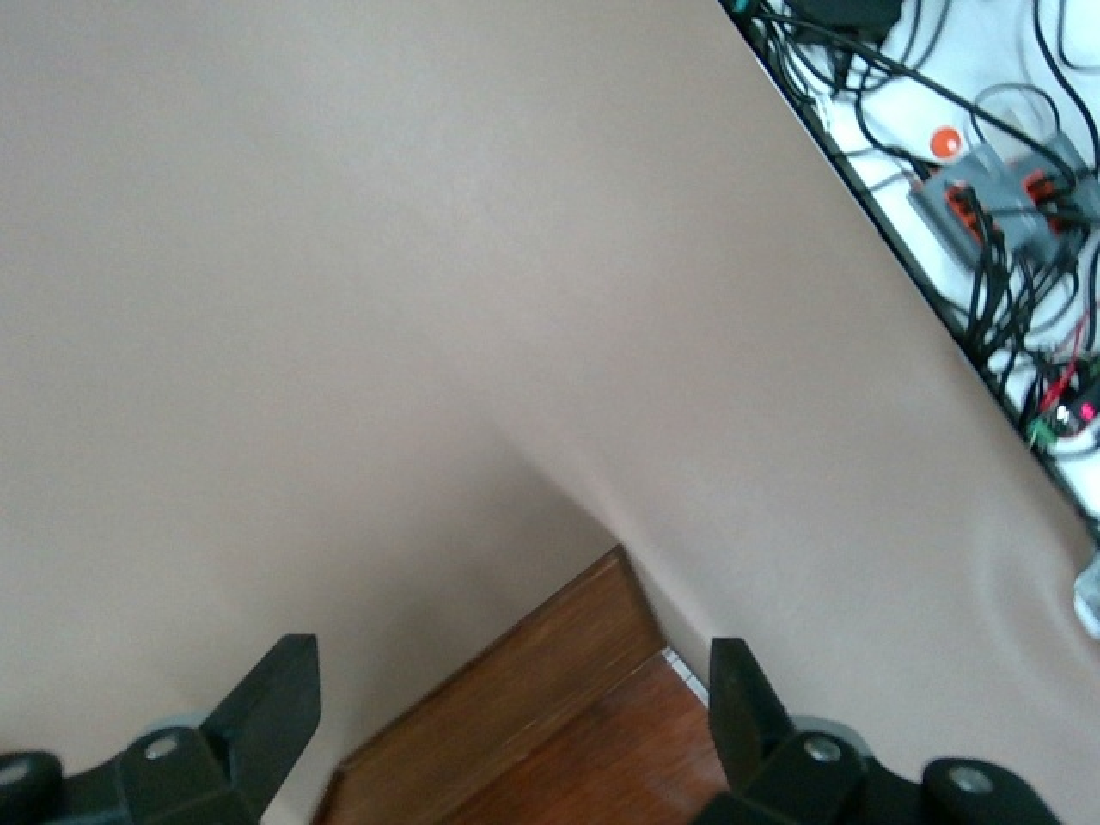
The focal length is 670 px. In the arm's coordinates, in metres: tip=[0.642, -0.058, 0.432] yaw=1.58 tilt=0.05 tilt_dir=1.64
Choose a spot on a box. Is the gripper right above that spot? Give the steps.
Box: pixel (550, 739)
Going straight down, the gripper lands at: (519, 447)
Error right in the picture ≈ 0.016 m
Error up in the picture ≈ -0.156 m
Picture right, in the arm's axes = (cos(yaw), sin(yaw)) = (cos(1.58), sin(1.58)) = (-0.009, 1.000)
Picture up, in the arm's axes = (-sin(yaw), cos(yaw)) = (-1.000, -0.009)
Move = error right × picture right + error up × picture up = 0.016 × (-0.009, 1.000) + (-0.156) × (-1.000, -0.009) = (0.156, 0.017) m
New position = tip + move = (0.642, -0.058) + (0.156, 0.017) = (0.798, -0.041) m
Length of the move = √(0.156² + 0.017²) = 0.157 m
Lined up (within 0.02 m)? 0.157 ≥ 0.02, so no
